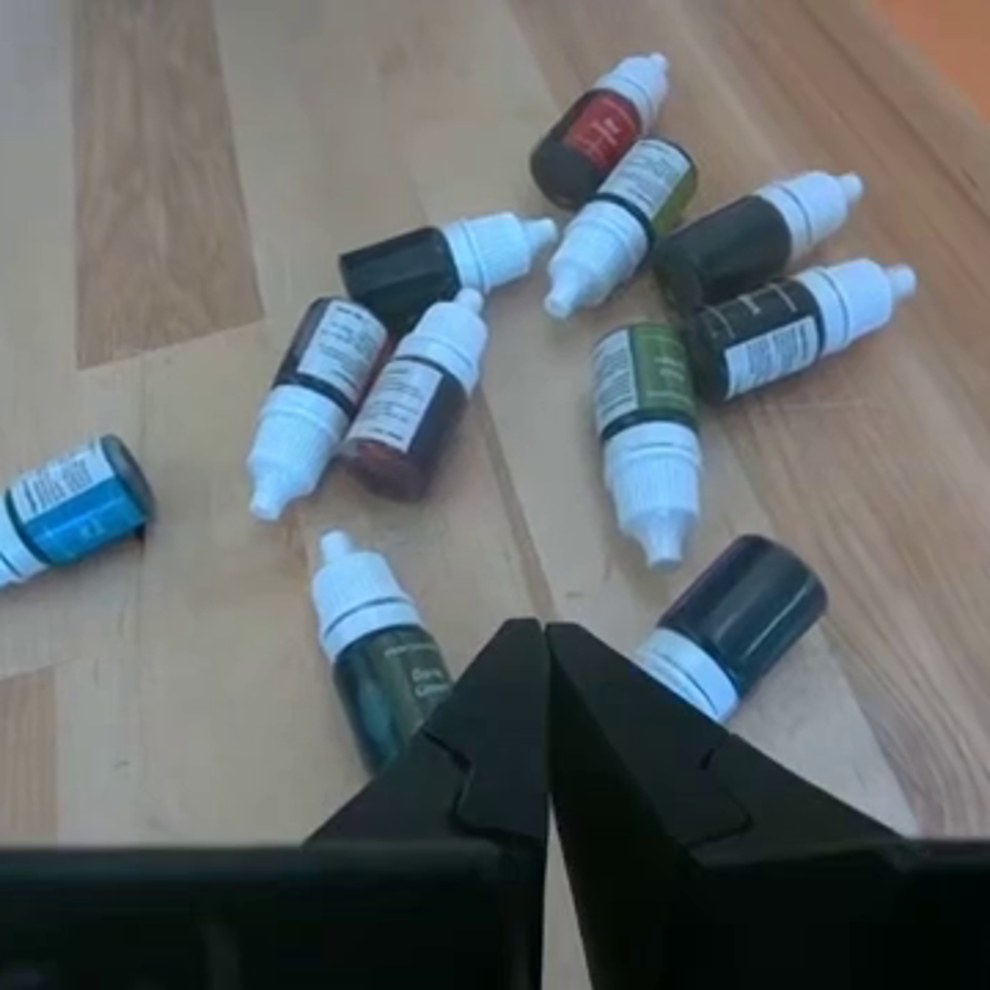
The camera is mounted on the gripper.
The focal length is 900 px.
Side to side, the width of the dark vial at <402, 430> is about 1.8 centimetres.
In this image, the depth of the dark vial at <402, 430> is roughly 17.0 centimetres.
